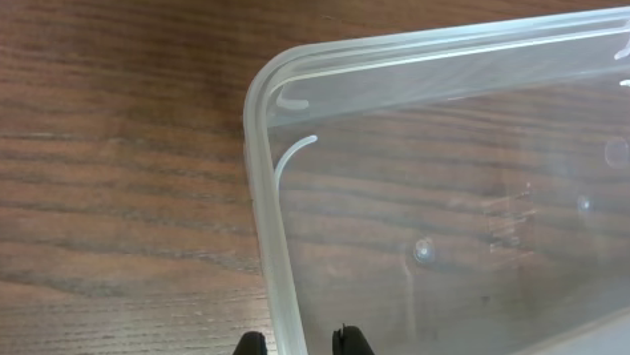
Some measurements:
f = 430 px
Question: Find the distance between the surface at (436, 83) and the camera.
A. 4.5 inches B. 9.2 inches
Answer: B

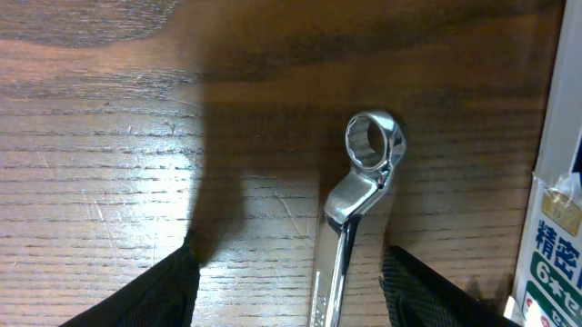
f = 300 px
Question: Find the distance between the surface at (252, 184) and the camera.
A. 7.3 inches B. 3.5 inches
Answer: B

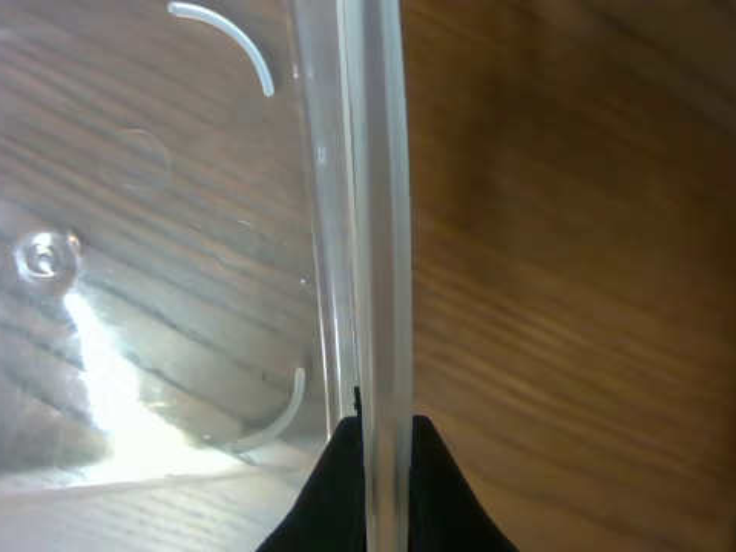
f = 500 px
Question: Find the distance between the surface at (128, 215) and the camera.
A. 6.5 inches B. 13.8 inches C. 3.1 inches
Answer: A

